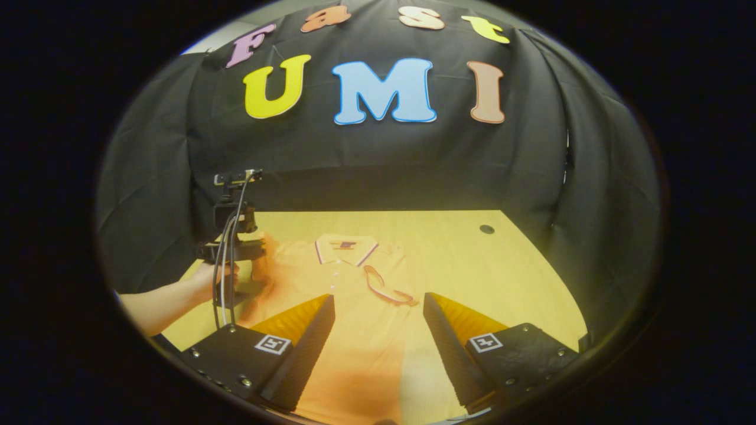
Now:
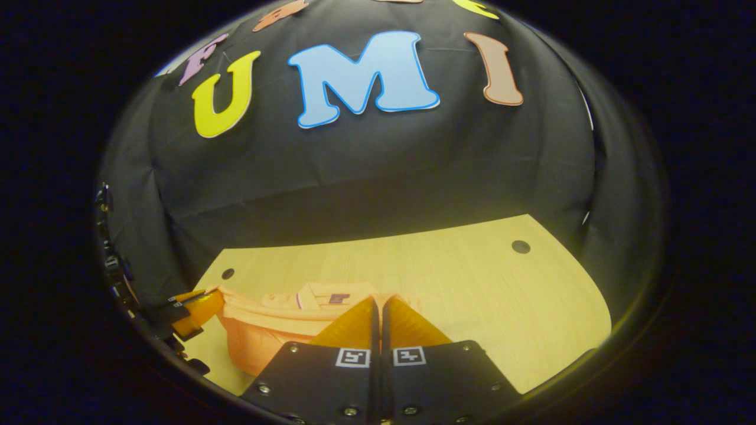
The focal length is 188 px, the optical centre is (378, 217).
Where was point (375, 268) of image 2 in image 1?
[374, 227]
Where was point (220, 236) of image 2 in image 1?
[244, 200]
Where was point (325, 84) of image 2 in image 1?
[358, 94]
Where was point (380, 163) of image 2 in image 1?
[388, 156]
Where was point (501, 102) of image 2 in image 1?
[484, 120]
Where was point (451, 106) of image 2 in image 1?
[444, 121]
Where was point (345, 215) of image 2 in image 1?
[356, 191]
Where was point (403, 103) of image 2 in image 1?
[410, 116]
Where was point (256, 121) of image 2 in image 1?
[300, 111]
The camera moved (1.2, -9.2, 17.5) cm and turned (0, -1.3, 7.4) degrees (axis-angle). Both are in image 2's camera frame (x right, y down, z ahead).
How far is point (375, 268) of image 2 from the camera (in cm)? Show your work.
Match in image 1: (374, 227)
Lens distortion: too large to triangulate
Depth by eye ≈ 40.8 cm
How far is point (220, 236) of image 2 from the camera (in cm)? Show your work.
Match in image 1: (244, 200)
Lens distortion: too large to triangulate
Depth by eye ≈ 53.5 cm
